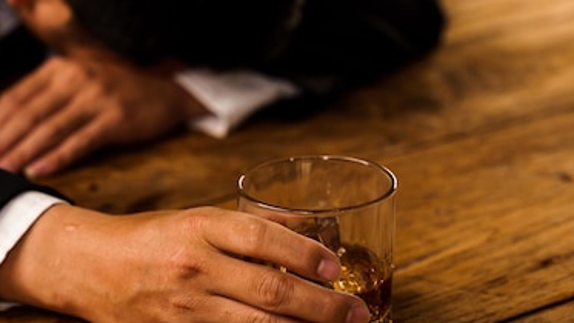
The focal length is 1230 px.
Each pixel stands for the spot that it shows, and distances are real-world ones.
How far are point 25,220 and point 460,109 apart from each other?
1.96 feet

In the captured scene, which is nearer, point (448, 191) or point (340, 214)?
point (340, 214)

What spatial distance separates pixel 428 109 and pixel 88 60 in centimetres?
39

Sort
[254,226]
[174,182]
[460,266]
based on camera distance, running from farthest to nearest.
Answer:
[174,182], [460,266], [254,226]

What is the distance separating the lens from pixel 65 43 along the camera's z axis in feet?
4.61

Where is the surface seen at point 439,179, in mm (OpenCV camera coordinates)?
(153, 18, 1235)

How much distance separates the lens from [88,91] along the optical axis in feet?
4.48

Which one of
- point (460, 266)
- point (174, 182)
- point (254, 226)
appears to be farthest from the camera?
point (174, 182)

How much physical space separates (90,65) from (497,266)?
56cm

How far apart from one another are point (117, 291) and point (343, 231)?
0.18m

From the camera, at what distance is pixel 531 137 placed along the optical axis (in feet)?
4.37

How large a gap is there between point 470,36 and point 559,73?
19cm

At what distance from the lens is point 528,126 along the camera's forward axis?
4.48ft

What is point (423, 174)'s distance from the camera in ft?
4.09

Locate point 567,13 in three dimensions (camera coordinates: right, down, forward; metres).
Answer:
(0.40, -0.21, 1.76)

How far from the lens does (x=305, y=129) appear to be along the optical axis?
4.59 ft

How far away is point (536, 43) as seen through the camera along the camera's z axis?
64.5 inches

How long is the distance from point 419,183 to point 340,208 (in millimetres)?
328

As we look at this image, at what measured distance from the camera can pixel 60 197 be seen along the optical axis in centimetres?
105

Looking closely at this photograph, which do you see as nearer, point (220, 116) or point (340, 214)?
point (340, 214)

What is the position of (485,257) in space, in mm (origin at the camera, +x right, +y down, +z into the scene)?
(172, 83, 1064)

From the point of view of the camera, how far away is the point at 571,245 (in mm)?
1080
